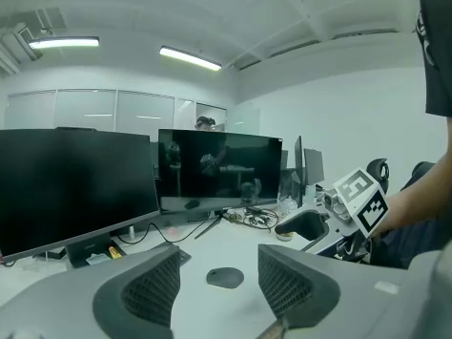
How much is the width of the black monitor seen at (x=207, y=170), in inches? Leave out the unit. 13.9
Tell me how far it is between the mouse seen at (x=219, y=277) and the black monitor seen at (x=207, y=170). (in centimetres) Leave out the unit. 41.8
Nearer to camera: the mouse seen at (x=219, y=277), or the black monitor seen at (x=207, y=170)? mouse
